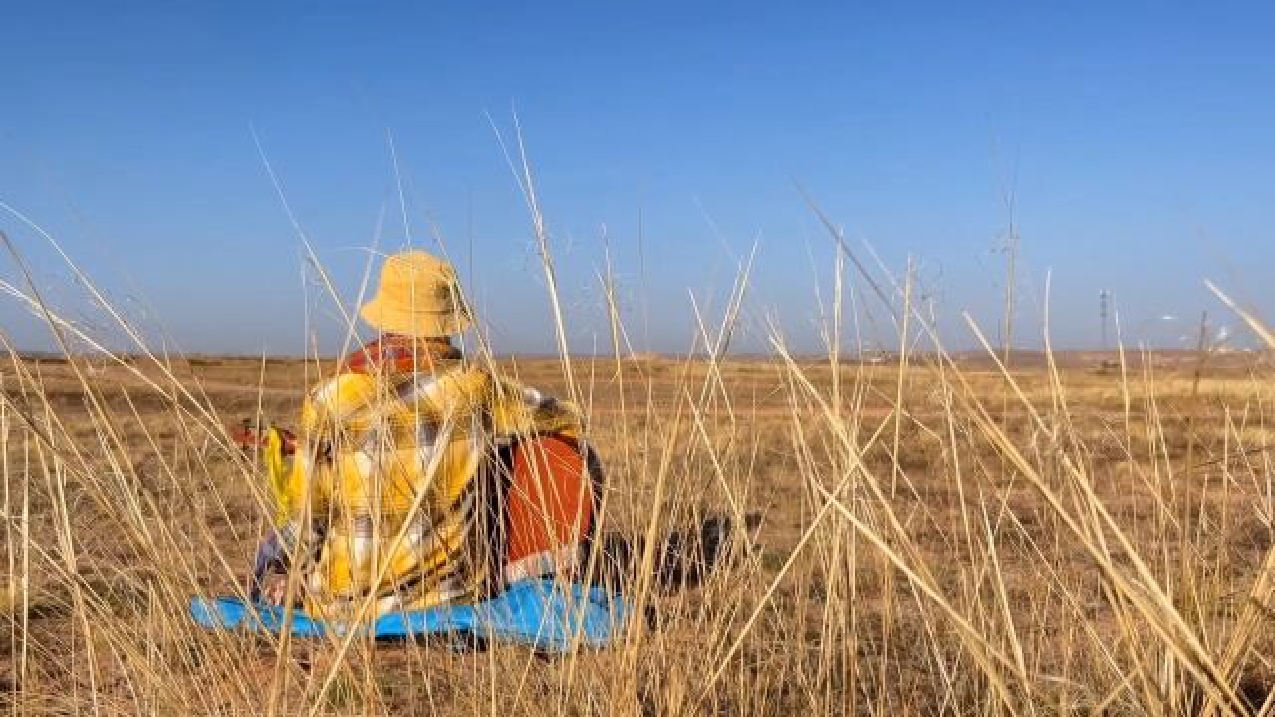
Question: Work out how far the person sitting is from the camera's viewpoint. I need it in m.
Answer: 4.70 m

